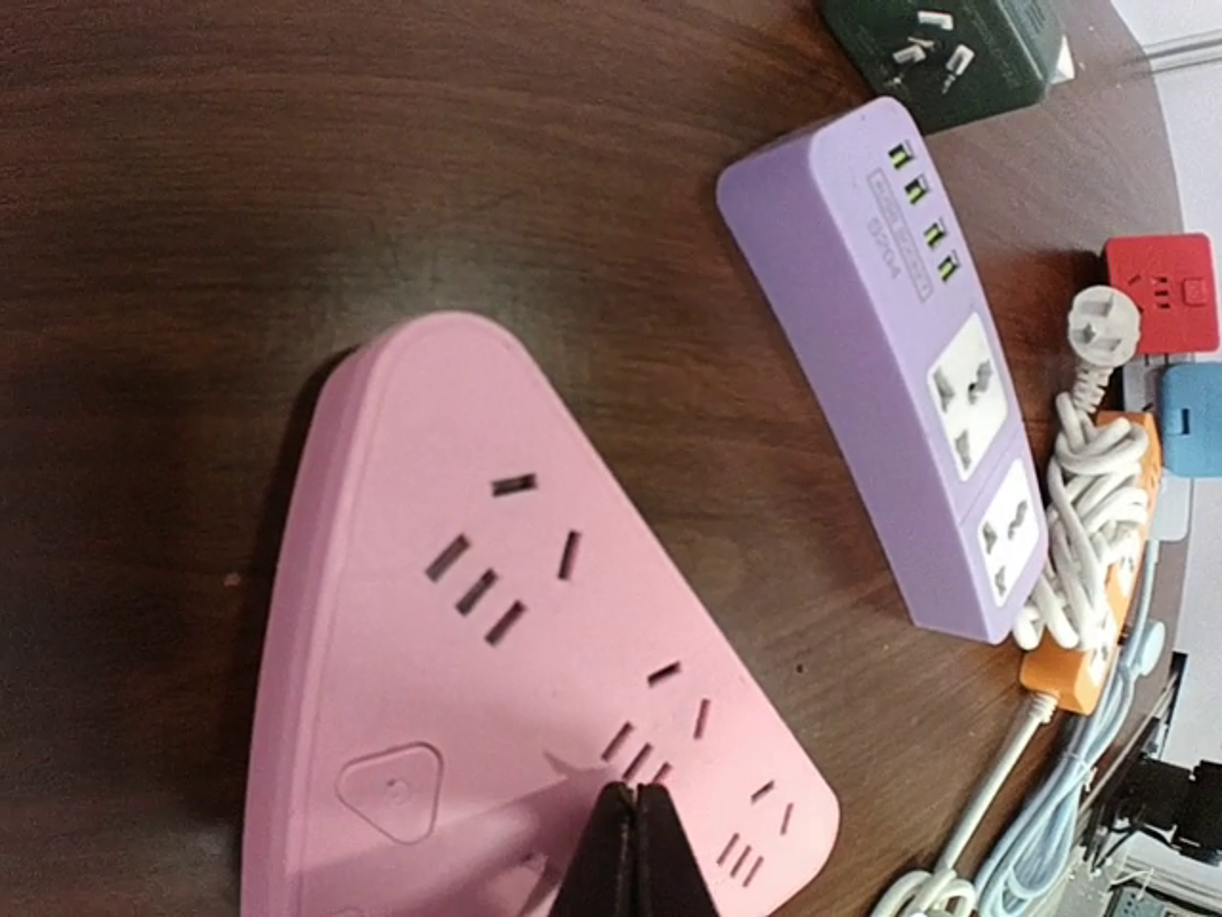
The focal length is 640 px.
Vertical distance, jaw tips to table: 3.9 cm
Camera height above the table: 11.5 cm
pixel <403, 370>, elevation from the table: 3.2 cm
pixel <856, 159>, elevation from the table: 3.0 cm
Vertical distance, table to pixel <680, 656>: 3.1 cm
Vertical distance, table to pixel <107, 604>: 0.0 cm
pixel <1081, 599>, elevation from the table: 3.5 cm
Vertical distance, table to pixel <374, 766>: 3.9 cm
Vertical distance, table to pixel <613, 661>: 3.3 cm
